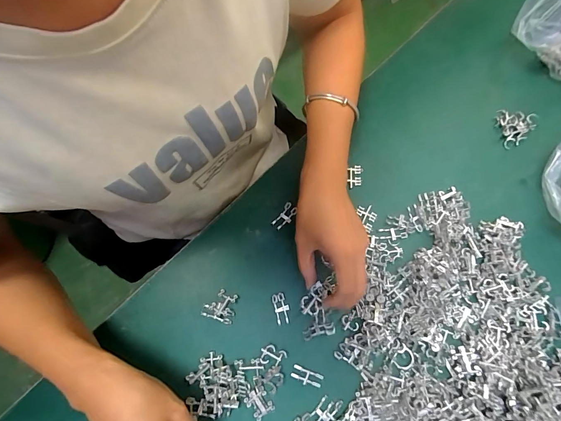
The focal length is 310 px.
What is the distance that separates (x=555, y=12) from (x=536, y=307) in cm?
39.2

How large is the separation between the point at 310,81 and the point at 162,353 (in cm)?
33.0

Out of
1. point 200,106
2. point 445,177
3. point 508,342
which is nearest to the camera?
point 200,106

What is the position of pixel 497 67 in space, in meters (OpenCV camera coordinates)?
(0.307, -0.201, 0.430)

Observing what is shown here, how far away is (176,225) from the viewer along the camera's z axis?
1.276 feet

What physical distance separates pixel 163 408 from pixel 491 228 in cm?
38.0

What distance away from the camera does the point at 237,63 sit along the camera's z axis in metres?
0.226

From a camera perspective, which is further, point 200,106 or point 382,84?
point 382,84

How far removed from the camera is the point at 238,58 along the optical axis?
225 millimetres

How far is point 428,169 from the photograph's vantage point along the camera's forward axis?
388 mm

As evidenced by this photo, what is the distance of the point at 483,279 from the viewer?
0.339 meters

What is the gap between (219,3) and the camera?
20.0 centimetres

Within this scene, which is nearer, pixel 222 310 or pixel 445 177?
pixel 222 310

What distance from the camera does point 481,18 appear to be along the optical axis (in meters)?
0.449

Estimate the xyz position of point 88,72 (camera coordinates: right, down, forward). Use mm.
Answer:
(-108, -77, 185)

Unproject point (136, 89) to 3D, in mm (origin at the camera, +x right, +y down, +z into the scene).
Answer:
(-89, -75, 201)

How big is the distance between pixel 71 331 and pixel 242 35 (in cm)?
28.0

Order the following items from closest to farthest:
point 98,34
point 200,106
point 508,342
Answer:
point 98,34
point 200,106
point 508,342

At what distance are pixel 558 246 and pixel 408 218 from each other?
17.9 cm

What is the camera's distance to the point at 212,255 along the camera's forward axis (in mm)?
363

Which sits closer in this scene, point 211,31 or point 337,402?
point 211,31

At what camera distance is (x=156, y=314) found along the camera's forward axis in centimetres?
34.8

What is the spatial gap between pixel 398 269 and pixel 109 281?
3.297 ft
